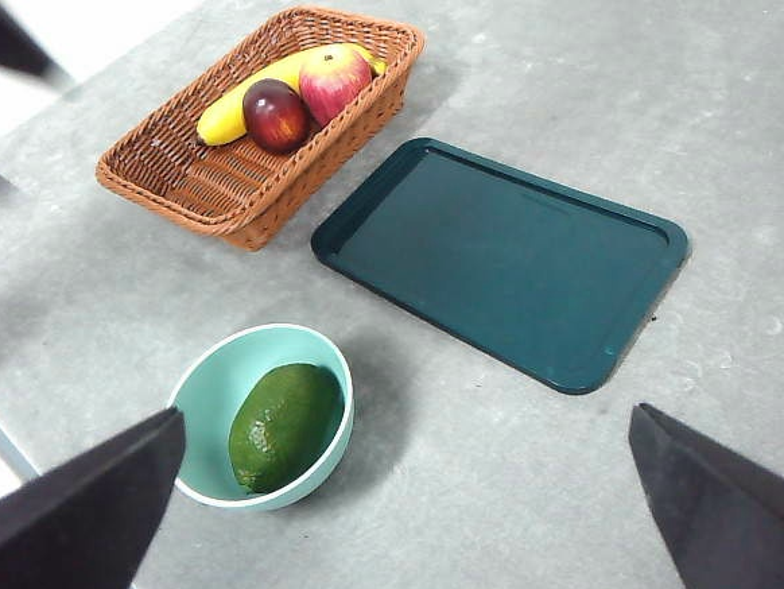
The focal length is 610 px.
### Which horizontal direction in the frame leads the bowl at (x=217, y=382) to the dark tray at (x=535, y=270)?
right

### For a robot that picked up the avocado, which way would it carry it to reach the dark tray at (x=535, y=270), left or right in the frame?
right

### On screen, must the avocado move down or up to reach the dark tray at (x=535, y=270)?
up

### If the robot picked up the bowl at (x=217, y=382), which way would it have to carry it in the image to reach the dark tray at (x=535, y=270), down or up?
up

